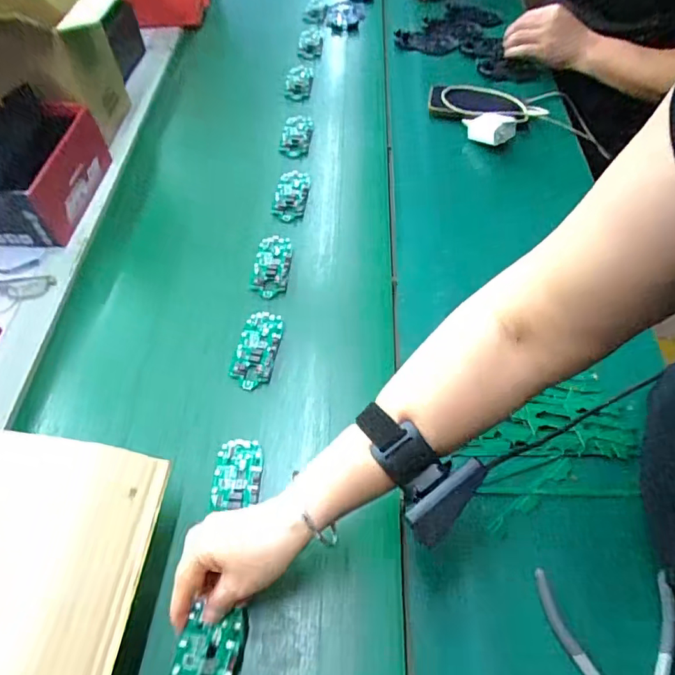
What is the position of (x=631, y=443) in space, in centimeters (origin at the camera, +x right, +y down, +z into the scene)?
(29.3, 10.5, 50.1)

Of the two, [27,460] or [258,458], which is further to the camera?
[258,458]

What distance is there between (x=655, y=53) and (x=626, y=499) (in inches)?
32.45

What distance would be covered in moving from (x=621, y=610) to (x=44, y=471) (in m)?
0.482

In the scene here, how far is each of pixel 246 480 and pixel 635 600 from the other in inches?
13.79

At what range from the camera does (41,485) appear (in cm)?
39.3

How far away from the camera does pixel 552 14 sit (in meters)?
0.848

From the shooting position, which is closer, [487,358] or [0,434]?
[487,358]

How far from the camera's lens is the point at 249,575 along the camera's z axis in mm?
355

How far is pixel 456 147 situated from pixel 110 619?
745 mm

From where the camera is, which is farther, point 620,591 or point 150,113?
point 150,113

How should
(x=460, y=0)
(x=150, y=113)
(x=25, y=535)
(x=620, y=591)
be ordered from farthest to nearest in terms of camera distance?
1. (x=460, y=0)
2. (x=150, y=113)
3. (x=620, y=591)
4. (x=25, y=535)

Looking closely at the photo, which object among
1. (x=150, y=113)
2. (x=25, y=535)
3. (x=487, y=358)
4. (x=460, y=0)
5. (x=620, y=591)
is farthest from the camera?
(x=460, y=0)

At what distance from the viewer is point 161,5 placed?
858 millimetres

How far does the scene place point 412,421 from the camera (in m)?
0.350

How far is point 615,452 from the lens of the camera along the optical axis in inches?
19.53

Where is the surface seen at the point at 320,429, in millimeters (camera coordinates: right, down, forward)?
(-18, 96, 521)

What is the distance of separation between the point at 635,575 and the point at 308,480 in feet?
0.983

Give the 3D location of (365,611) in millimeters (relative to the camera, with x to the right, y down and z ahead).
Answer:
(27, 265, 485)

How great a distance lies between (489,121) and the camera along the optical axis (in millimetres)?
783

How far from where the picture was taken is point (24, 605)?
34.9 cm

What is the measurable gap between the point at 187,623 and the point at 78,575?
89 mm
